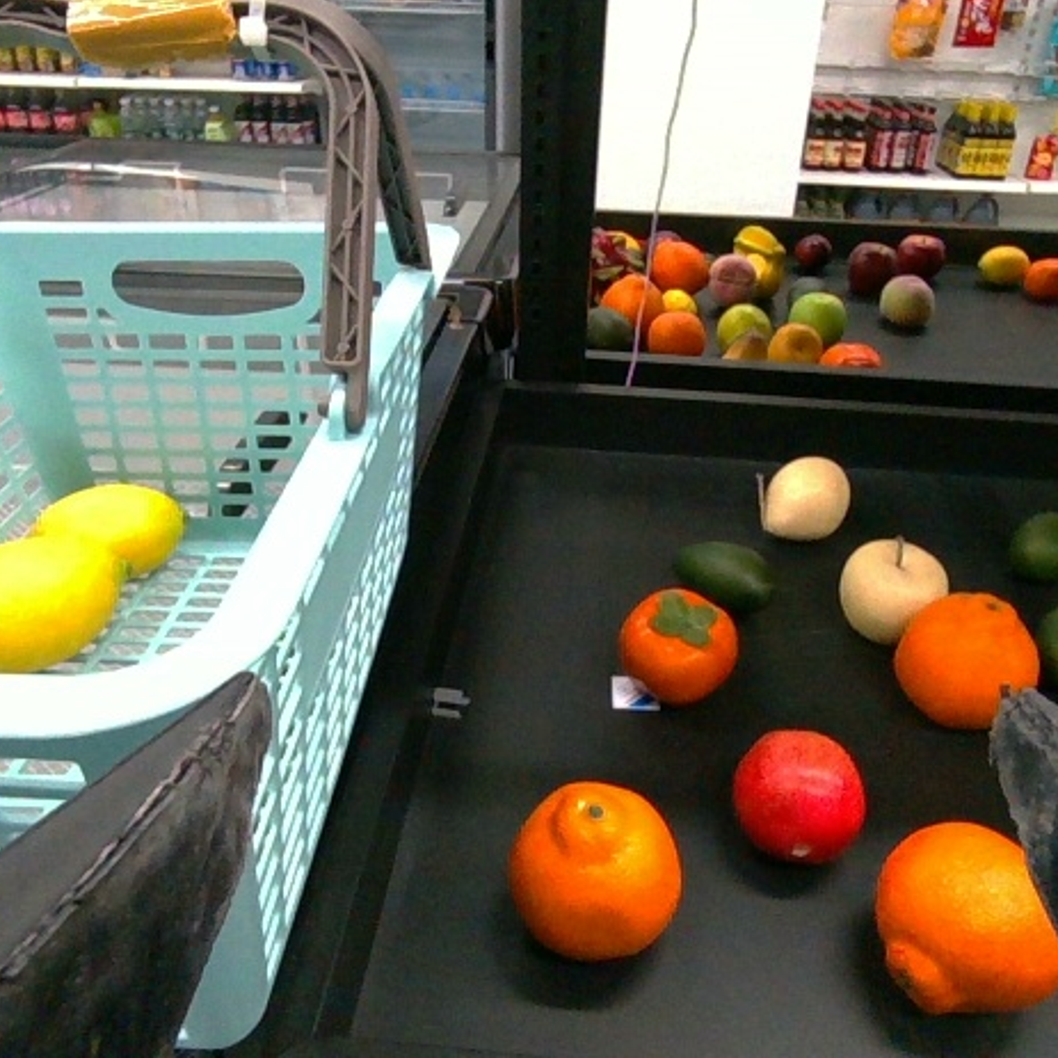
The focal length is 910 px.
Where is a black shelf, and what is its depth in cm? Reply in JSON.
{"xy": [508, 647], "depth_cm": 73.2}
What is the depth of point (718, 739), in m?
0.653
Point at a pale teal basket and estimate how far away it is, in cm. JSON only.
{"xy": [314, 556], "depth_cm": 21.9}
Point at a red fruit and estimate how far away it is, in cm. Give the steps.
Position in the image: (796, 794)
Edge pixels: (732, 797), (867, 797)
Size in pixels = 867 - 732 = 135 px
Real size ≈ 8.1 cm
Distance = focal length * real size / size in pixels = 910 * 8.1 / 135 = 54.6 cm
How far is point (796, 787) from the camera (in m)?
0.540
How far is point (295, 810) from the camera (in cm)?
31.4
